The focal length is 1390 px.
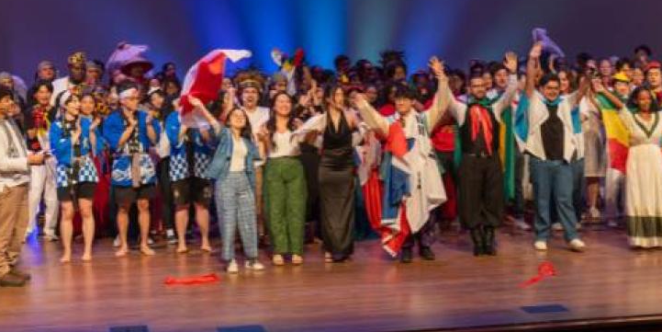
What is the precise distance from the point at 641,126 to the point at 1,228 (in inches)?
176

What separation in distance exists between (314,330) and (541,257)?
277 centimetres

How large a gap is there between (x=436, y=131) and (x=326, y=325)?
3050 mm

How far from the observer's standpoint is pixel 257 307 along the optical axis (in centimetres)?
827

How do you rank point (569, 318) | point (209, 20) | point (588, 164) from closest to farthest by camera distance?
1. point (569, 318)
2. point (588, 164)
3. point (209, 20)

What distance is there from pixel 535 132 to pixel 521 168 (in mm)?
1303

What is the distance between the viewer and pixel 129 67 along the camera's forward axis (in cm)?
1224

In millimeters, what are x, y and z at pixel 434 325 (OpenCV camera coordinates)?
(567, 868, 7580)

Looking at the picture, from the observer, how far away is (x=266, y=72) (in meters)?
14.7

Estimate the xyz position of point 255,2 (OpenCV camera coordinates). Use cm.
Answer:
(-80, -173, 1471)

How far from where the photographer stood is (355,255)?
10.1 meters

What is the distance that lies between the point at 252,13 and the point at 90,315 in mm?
7036

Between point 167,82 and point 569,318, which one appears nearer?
point 569,318

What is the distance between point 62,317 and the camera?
8111 millimetres

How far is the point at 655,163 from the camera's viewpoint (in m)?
9.80

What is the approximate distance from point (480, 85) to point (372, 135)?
882mm

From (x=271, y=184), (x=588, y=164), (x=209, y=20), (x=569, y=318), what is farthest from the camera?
(x=209, y=20)

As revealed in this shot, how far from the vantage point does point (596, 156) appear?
11.4 m

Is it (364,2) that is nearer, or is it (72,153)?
(72,153)

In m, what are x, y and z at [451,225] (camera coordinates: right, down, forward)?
(0.98, 0.49, 11.33)

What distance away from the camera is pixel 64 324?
793 centimetres

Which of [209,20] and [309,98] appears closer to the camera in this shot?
[309,98]

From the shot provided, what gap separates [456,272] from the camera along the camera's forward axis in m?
9.29
